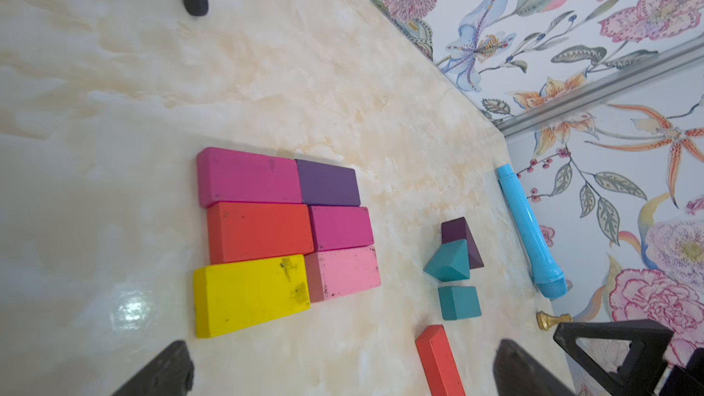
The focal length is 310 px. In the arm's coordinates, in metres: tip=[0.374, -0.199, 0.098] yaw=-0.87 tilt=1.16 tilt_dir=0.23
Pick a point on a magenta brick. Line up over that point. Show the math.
Magenta brick: pixel (235, 175)
Spot straight below the gripper: (210, 359)
Gap right in the image ≈ -0.011 m, ignoring height (the point only appears right of the landing spot because of the viewpoint)
Gap up in the image ≈ 0.084 m
Image right, in the arm's axes = (cos(yaw), sin(yaw)) = (cos(-0.87), sin(-0.87)) = (0.645, -0.764)
Image up, in the arm's axes = (-sin(yaw), cos(yaw)) = (0.764, 0.645)
Move = gap right × image right + gap up × image up = -0.011 × (0.645, -0.764) + 0.084 × (0.764, 0.645) = (0.057, 0.063) m
Target = tip + move = (0.374, -0.199) + (0.057, 0.063) = (0.431, -0.136) m
Distance to move = √(0.057² + 0.063²) = 0.085 m
Already lined up (within 0.02 m)? 0.085 ≥ 0.02, so no
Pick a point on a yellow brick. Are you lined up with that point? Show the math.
Yellow brick: pixel (245, 292)
Spot straight below the gripper: (210, 359)
Gap right in the image ≈ 0.005 m
Gap up in the image ≈ 0.027 m
Image right, in the arm's axes = (cos(yaw), sin(yaw)) = (cos(-0.87), sin(-0.87)) = (0.645, -0.764)
Image up, in the arm's axes = (-sin(yaw), cos(yaw)) = (0.764, 0.645)
Move = gap right × image right + gap up × image up = 0.005 × (0.645, -0.764) + 0.027 × (0.764, 0.645) = (0.024, 0.014) m
Target = tip + move = (0.374, -0.199) + (0.024, 0.014) = (0.398, -0.185) m
Distance to move = √(0.024² + 0.014²) = 0.028 m
Lined up (within 0.02 m)? 0.028 ≥ 0.02, so no
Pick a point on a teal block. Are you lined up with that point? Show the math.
Teal block: pixel (449, 264)
Spot straight below the gripper: (210, 359)
Gap right in the image ≈ 0.205 m
Gap up in the image ≈ 0.073 m
Image right, in the arm's axes = (cos(yaw), sin(yaw)) = (cos(-0.87), sin(-0.87)) = (0.645, -0.764)
Image up, in the arm's axes = (-sin(yaw), cos(yaw)) = (0.764, 0.645)
Move = gap right × image right + gap up × image up = 0.205 × (0.645, -0.764) + 0.073 × (0.764, 0.645) = (0.188, -0.110) m
Target = tip + move = (0.374, -0.199) + (0.188, -0.110) = (0.562, -0.309) m
Distance to move = √(0.188² + (-0.110)²) = 0.218 m
Lined up (within 0.02 m)? 0.218 ≥ 0.02, so no
